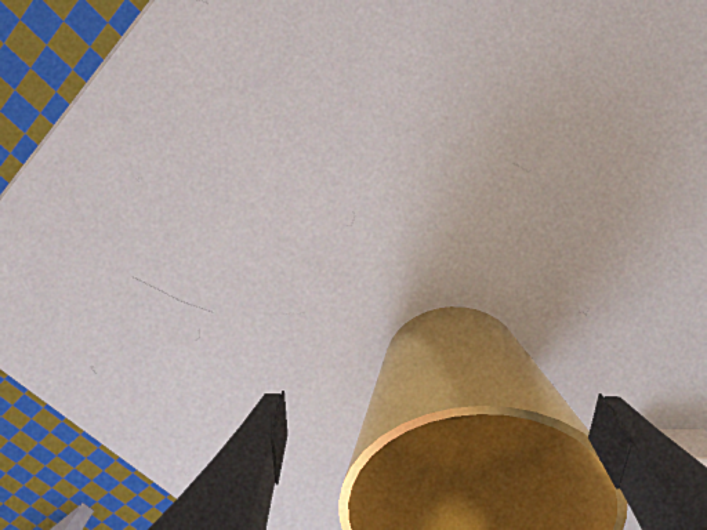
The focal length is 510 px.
Query: Guess how far the cup located at (474, 450) is from the lens. (in cm) Digits only.
Result: 22.9
Query: Guess how far pixel (44, 417) is from the lens. (in cm) Digits only.
Result: 115.4
Query: Guess how far pixel (72, 160) is from the lens. (in cm) Digits only.
Result: 20.9
Query: Guess how far pixel (471, 478) is from the lens. (in cm) Digits only.
Result: 21.8
Query: Guess how far pixel (111, 188) is from the lens. (in cm) Digits only.
Result: 21.3
